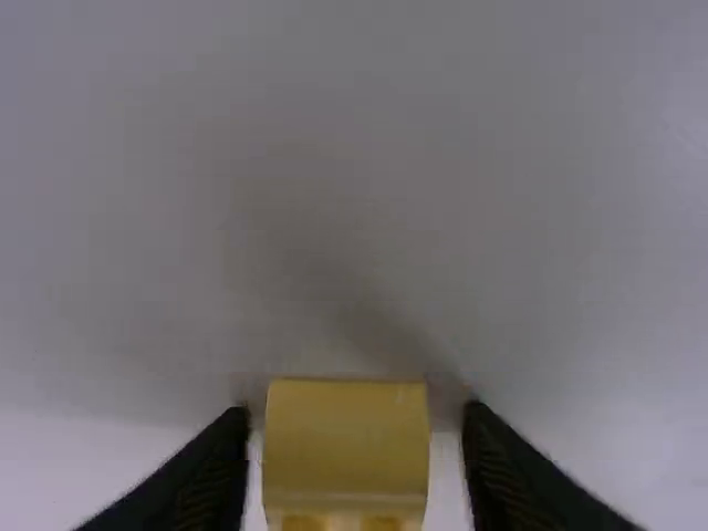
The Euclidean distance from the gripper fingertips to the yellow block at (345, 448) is 1.8 centimeters.
